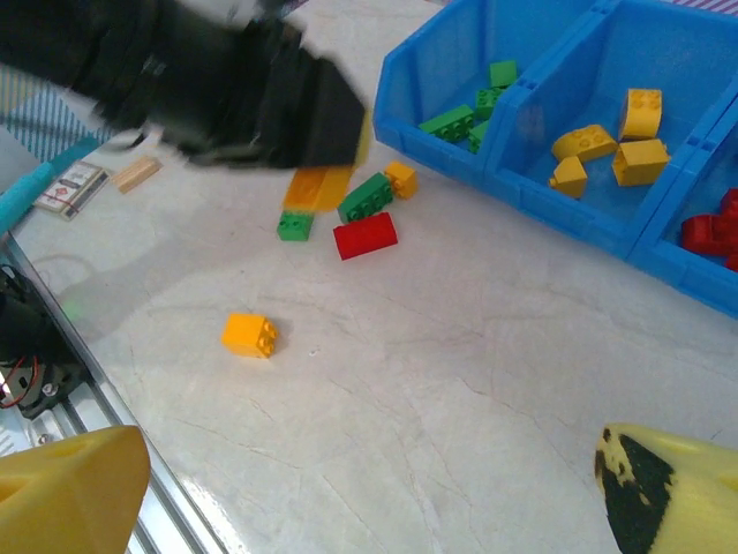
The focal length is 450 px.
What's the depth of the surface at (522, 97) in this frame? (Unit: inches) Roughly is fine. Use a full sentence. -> The surface at (522, 97) lies at roughly 16 inches from the camera.
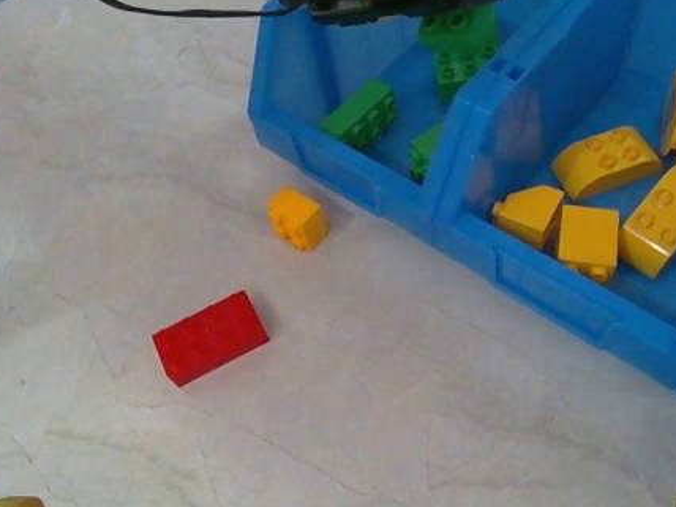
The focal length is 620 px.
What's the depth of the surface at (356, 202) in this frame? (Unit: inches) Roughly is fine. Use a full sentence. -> The surface at (356, 202) lies at roughly 16 inches from the camera.
